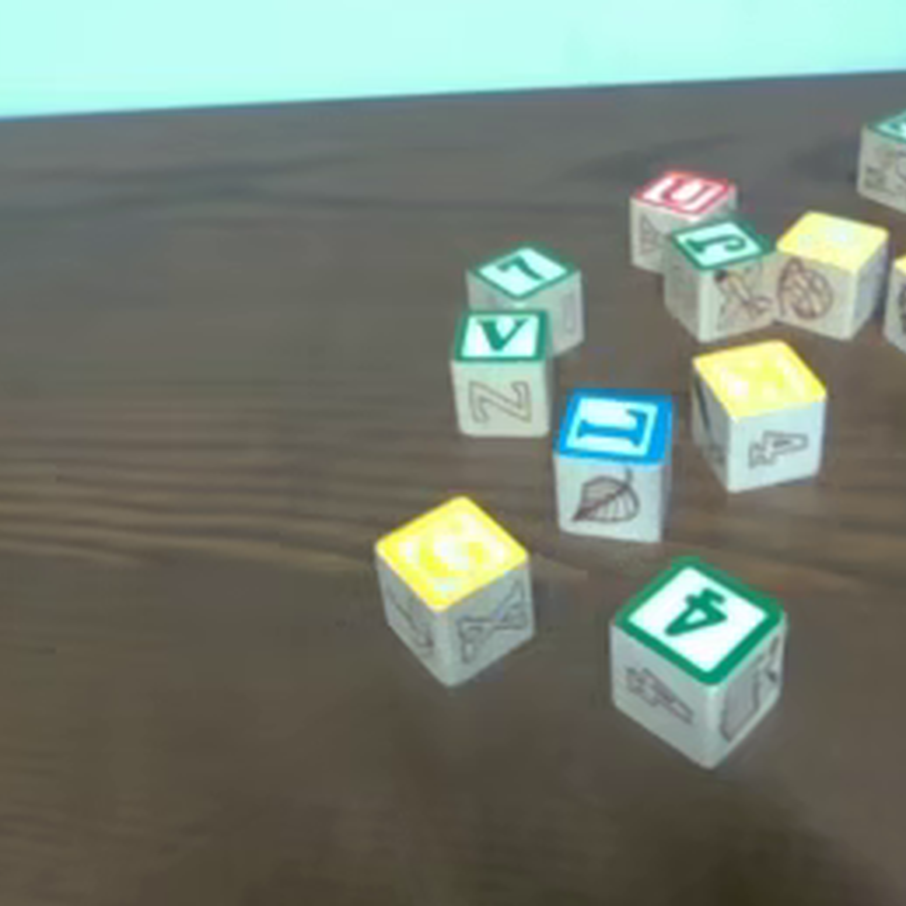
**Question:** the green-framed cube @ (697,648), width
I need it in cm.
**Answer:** Roughly 4.3 cm.

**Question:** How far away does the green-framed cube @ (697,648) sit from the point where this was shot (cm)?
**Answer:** 25.7 cm.

